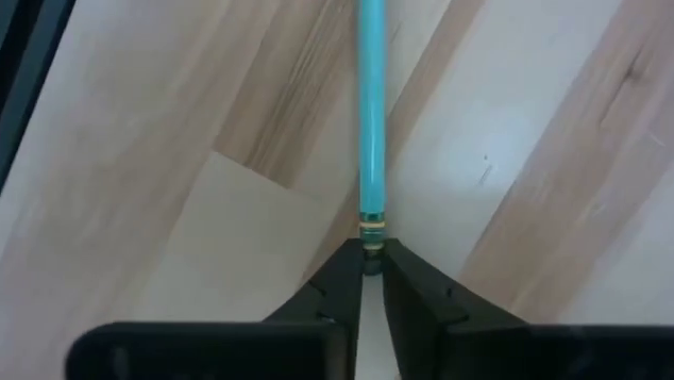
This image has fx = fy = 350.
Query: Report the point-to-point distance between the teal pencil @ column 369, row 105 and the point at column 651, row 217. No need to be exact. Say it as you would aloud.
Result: three inches
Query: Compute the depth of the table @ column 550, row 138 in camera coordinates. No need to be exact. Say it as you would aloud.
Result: three inches
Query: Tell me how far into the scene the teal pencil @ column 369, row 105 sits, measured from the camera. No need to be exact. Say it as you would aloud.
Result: three inches
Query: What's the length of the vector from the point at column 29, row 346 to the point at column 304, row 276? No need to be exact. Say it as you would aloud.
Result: three inches
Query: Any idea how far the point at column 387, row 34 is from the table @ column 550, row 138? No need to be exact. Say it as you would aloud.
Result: two inches
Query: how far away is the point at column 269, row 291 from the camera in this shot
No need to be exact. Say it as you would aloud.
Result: four inches
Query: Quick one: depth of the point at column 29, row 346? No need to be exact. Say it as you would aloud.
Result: four inches
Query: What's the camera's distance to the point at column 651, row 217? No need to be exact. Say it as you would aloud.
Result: four inches
